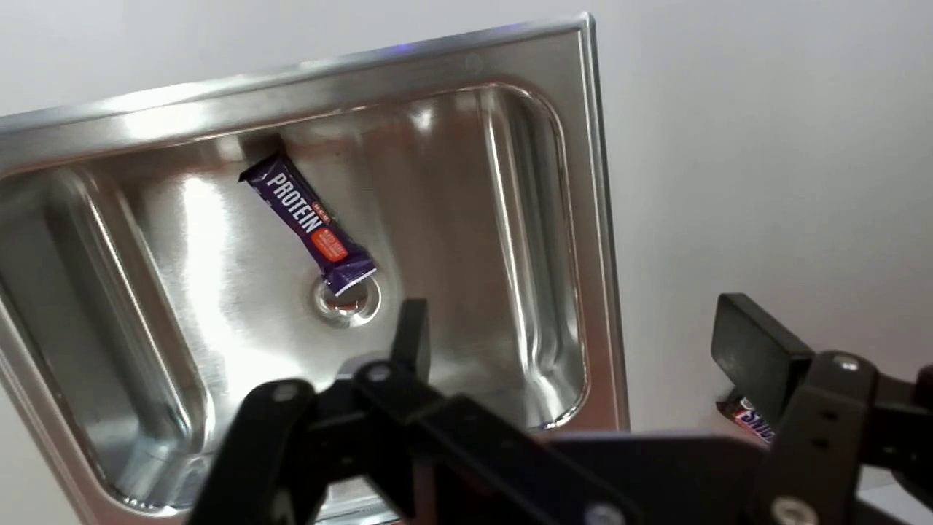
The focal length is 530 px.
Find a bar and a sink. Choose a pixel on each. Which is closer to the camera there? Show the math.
Bar: pixel (308, 222), depth ≈ 48.3 cm
Sink: pixel (591, 219), depth ≈ 41.0 cm
Compare the depths: 41.0 < 48.3
Closer to the camera: sink
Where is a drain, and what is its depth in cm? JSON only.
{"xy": [347, 314], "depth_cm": 53.6}
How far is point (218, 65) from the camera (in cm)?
35.8
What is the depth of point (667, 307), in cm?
45.7
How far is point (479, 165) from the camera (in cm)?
49.7
